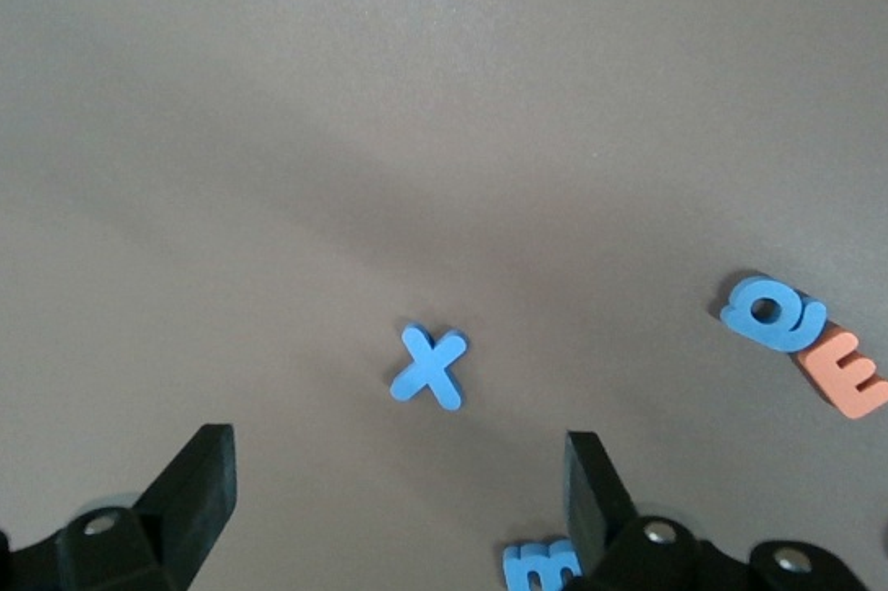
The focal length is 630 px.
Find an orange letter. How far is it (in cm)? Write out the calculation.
Pixel: (846, 376)
Endpoints: (820, 340), (873, 408)
Size in the image = sqrt((873 - 820)^2 + (408 - 340)^2) = 86 px
Real size ≈ 3.3 cm
Distance from the camera = focal length * real size / size in the image = 630 * 3.3 / 86 = 24.2 cm
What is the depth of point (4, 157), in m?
0.266
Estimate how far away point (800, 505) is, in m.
0.252
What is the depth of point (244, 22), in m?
0.245
